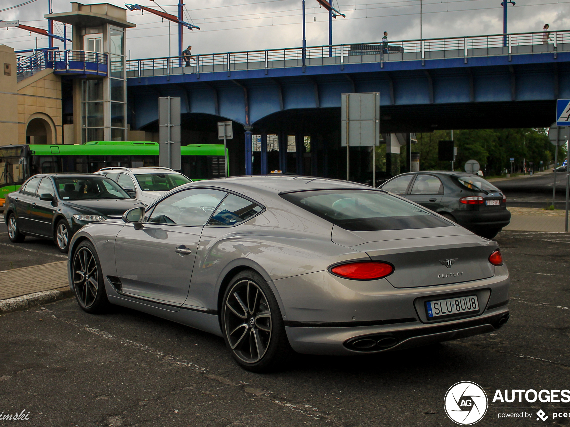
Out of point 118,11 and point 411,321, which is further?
point 118,11

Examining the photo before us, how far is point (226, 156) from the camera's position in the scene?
20815mm

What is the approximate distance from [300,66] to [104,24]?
39.9ft

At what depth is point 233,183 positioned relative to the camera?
4855 mm

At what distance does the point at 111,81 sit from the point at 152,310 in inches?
1282

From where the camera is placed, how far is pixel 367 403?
3.59 m

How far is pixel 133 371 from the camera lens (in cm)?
419

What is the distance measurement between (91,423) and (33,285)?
424 cm

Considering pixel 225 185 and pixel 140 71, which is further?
pixel 140 71

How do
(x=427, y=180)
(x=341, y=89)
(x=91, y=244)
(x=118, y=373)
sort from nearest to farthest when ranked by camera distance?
(x=118, y=373) < (x=91, y=244) < (x=427, y=180) < (x=341, y=89)

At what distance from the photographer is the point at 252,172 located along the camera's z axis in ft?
142

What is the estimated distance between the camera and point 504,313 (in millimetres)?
4194

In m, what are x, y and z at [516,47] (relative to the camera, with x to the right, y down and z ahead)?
(10.49, -7.54, 27.50)

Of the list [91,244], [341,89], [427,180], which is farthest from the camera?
[341,89]

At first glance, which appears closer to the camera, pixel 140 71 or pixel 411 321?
pixel 411 321

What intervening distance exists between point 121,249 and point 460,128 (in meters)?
49.0

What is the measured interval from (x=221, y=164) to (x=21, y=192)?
18.6 metres

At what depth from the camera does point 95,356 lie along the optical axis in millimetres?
4541

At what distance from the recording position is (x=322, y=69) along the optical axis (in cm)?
3146

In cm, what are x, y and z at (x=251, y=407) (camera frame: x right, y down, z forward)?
(-20, 115, 352)

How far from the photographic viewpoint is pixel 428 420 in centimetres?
334

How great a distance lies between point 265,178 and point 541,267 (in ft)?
19.6

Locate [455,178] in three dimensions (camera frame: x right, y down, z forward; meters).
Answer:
(3.44, -0.71, 12.17)
